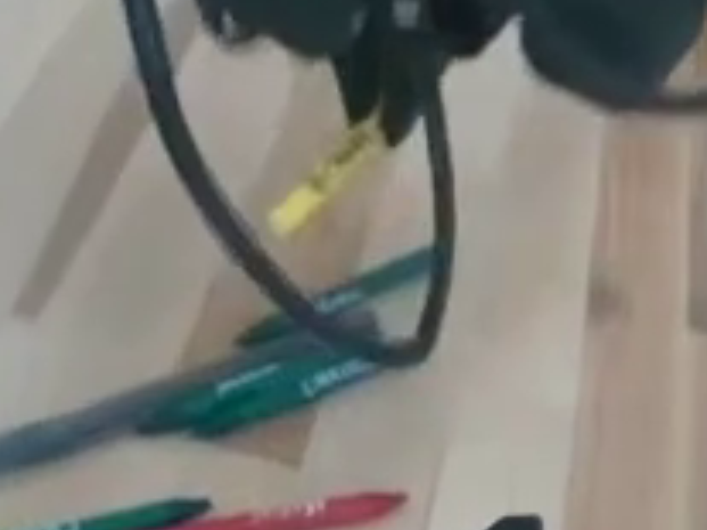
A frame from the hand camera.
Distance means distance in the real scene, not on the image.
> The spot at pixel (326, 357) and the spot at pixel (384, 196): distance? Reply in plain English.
Going straight from the spot at pixel (326, 357) to the spot at pixel (384, 196) covers 0.089 meters.
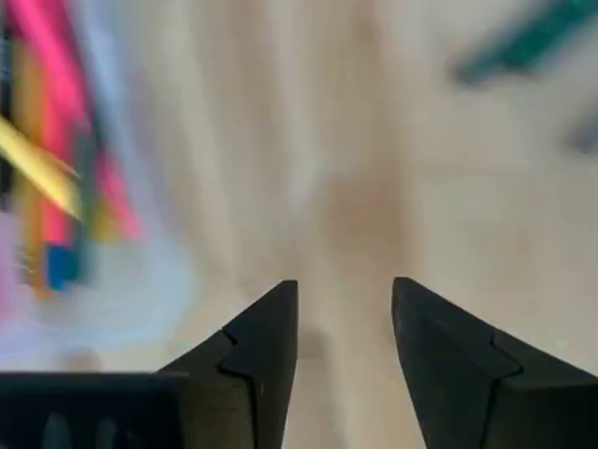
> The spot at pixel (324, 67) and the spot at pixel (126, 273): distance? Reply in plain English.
Going straight from the spot at pixel (324, 67) to the spot at pixel (126, 273) covers 0.137 meters.
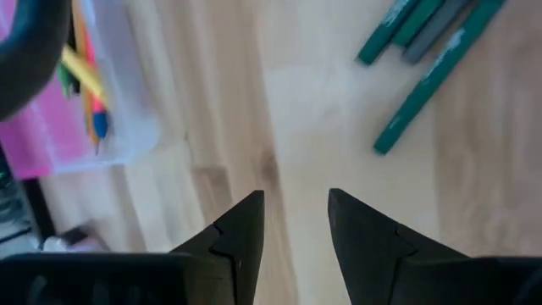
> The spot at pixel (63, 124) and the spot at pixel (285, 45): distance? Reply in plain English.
Going straight from the spot at pixel (63, 124) to the spot at pixel (285, 45) covers 0.238 meters.
